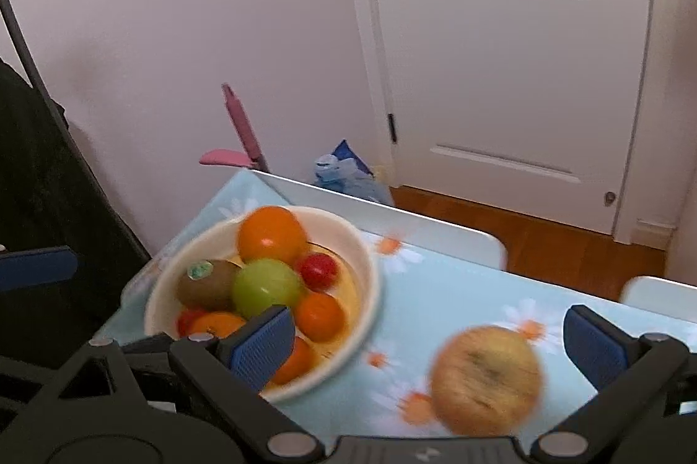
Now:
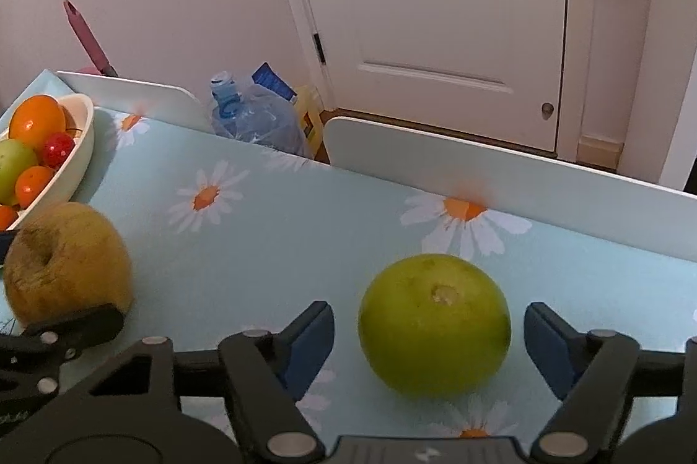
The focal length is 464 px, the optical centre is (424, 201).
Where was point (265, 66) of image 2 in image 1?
[344, 144]
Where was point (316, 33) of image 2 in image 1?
[391, 113]
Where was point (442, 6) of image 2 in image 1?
[522, 100]
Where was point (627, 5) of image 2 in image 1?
[690, 109]
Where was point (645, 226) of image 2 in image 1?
out of view
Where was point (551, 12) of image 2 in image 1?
[623, 112]
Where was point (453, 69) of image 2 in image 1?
[525, 158]
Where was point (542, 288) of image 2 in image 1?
out of view
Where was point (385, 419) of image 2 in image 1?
out of view
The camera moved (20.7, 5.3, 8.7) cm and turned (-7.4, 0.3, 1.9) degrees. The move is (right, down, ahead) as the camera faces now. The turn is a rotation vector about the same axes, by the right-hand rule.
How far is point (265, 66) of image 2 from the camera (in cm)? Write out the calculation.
Same point in image 1: (344, 144)
Lens distortion: too large to triangulate
Estimated depth ≈ 129.0 cm
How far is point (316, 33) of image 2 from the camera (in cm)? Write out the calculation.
Same point in image 1: (391, 113)
Lens distortion: too large to triangulate
Estimated depth ≈ 136.1 cm
